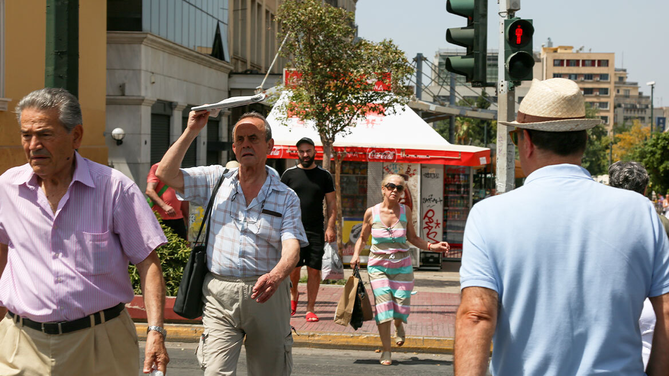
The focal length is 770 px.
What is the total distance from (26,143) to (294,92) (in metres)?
10.6

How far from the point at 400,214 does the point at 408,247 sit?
347mm

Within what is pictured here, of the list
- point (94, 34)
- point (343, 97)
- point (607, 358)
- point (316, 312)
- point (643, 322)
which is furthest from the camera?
point (94, 34)

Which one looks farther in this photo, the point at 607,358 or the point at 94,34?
the point at 94,34

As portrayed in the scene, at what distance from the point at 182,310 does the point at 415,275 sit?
10.1 meters

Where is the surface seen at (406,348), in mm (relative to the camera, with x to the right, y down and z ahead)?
(770, 1714, 8211)

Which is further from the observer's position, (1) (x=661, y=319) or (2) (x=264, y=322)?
(2) (x=264, y=322)

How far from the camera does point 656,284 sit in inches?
90.6

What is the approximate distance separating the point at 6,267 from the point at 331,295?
25.3 feet

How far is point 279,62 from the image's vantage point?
3766 centimetres

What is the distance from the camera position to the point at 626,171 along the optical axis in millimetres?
5312

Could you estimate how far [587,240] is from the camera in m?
2.25

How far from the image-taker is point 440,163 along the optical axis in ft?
47.9

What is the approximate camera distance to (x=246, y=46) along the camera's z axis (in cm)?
3198

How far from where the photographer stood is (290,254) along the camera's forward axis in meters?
4.29

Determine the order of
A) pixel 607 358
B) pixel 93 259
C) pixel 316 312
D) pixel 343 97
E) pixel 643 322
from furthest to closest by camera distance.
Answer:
pixel 343 97 → pixel 316 312 → pixel 643 322 → pixel 93 259 → pixel 607 358

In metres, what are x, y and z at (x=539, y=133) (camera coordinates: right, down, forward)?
(0.65, -0.17, 2.43)

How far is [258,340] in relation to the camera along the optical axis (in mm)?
4426

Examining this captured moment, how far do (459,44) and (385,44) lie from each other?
605 centimetres

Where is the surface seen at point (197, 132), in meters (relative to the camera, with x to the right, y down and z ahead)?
(-0.79, -0.32, 4.42)

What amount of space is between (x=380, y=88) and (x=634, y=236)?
1178cm

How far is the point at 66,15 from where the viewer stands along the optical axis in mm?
6043
